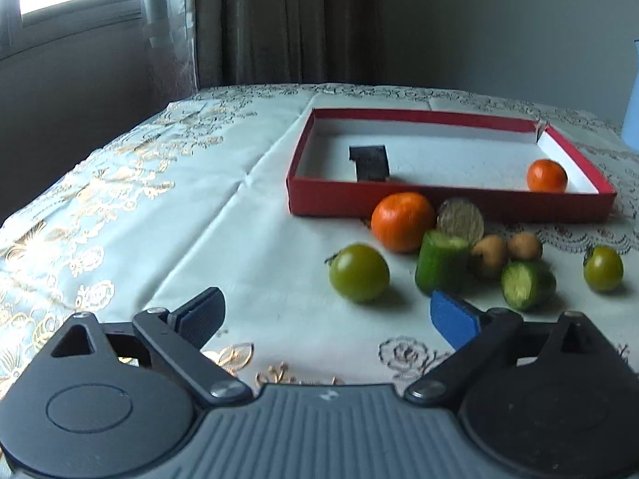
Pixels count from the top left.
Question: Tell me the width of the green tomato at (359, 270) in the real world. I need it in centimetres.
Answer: 3.3 cm

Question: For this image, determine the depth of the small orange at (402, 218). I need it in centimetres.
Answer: 22.6 cm

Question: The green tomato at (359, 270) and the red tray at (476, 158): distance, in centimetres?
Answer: 25.5 cm

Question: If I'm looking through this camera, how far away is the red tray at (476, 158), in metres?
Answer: 0.371 m

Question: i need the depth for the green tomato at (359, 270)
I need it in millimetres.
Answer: 191 mm

